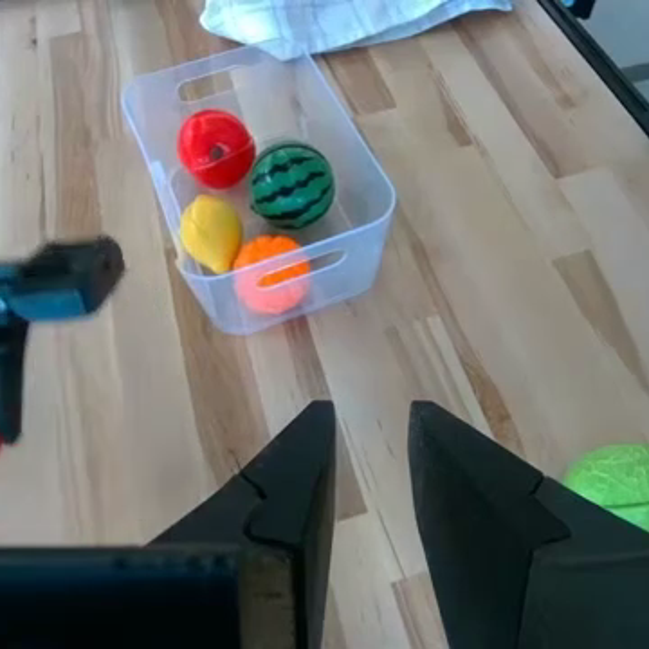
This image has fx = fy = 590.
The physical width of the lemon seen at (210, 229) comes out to 4.3 cm.
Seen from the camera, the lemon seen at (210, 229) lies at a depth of 39.0 cm.
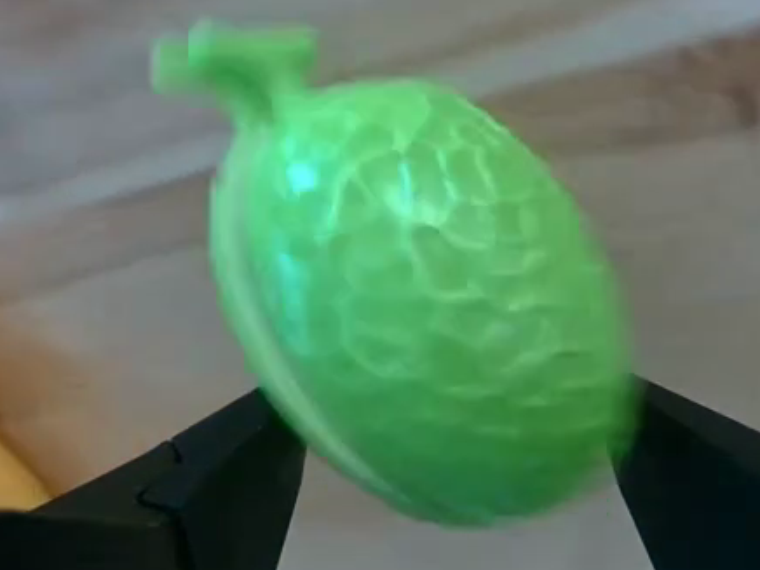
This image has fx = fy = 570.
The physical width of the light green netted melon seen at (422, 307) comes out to 5.2 cm.
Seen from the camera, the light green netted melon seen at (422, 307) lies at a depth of 7.3 cm.
